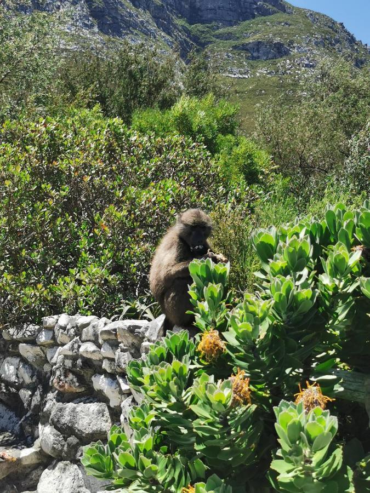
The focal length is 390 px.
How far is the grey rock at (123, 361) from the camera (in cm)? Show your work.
Opposite edges: (119, 349), (119, 372)
True size ≈ 25.3 cm
Size in pixels = 372 − 349 = 23 px
Distance = focal length × true size ÷ size in pixels = 390 × 25.3 ÷ 23 = 429.0 cm
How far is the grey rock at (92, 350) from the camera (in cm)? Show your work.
Opposite edges: (78, 352), (100, 352)
True size ≈ 25.9 cm
Size in pixels = 100 − 78 = 22 px
Distance = focal length × true size ÷ size in pixels = 390 × 25.9 ÷ 22 = 459.1 cm
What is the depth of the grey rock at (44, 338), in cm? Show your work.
Opposite edges: (36, 337), (54, 337)
True size ≈ 23.8 cm
Size in pixels = 54 − 36 = 18 px
Distance = focal length × true size ÷ size in pixels = 390 × 23.8 ÷ 18 = 515.7 cm
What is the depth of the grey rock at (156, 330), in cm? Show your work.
Opposite edges: (164, 314), (148, 341)
True size ≈ 31.8 cm
Size in pixels = √((164 − 148)² + (341 − 314)²) = 31 px
Distance = focal length × true size ÷ size in pixels = 390 × 31.8 ÷ 31 = 400.1 cm
